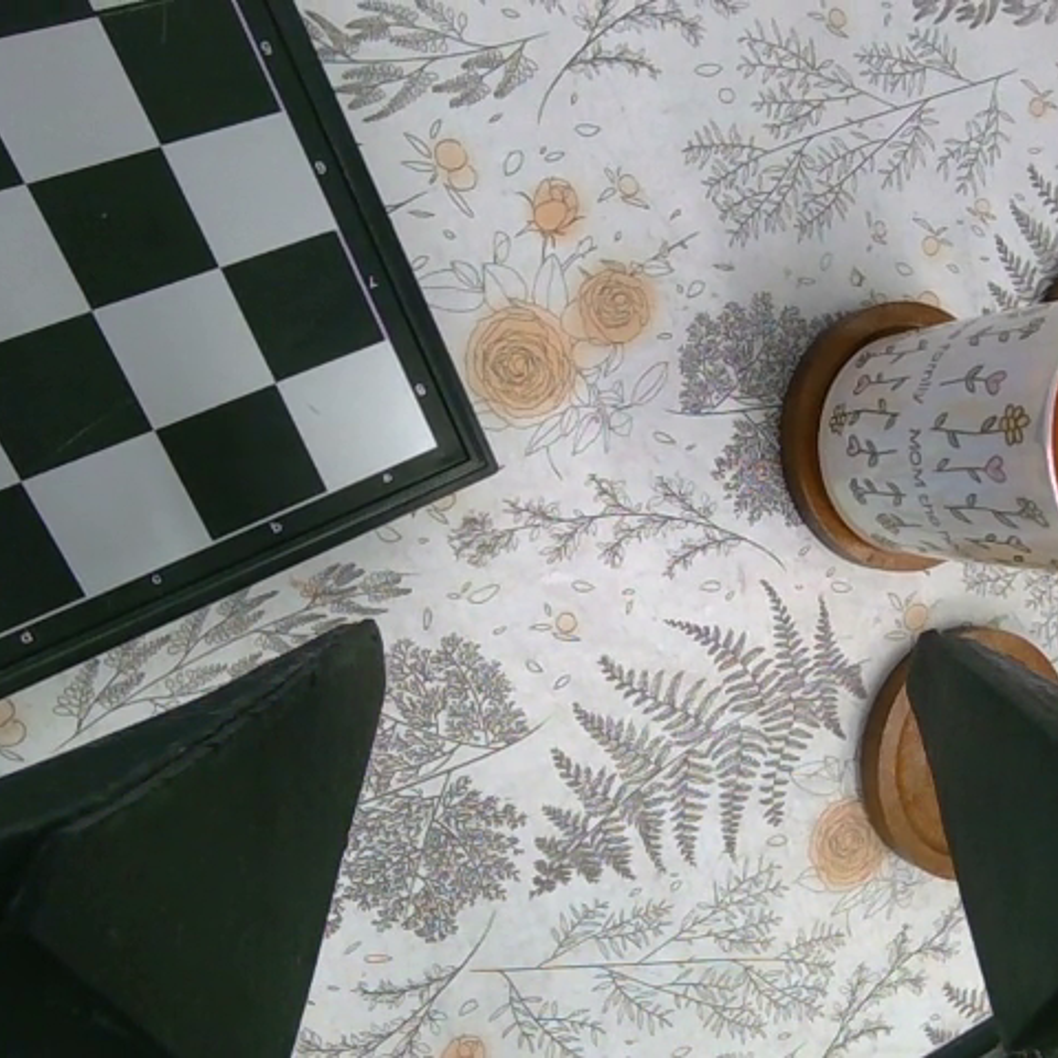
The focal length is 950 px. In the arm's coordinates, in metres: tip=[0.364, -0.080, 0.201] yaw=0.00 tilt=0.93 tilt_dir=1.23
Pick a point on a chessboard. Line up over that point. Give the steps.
Chessboard: pixel (91, 380)
Going straight down, the gripper lands at: (430, 585)
Offset right in the picture ≈ -0.097 m
Offset up in the picture ≈ 0.061 m
Picture right, in the arm's axes = (cos(yaw), sin(yaw)) = (cos(0.00), sin(0.00)) = (1.000, 0.000)
Picture up, in the arm's axes = (-sin(yaw), cos(yaw)) = (0.000, 1.000)
Move = offset right × picture right + offset up × picture up = -0.097 × (1.000, 0.000) + 0.061 × (0.000, 1.000) = (-0.097, 0.061) m
Target = tip + move = (0.364, -0.080) + (-0.097, 0.061) = (0.267, -0.019) m
Length of the move = √((-0.097)² + 0.061²) = 0.115 m
Lined up already (within 0.02 m)? 0.115 ≥ 0.02, so no
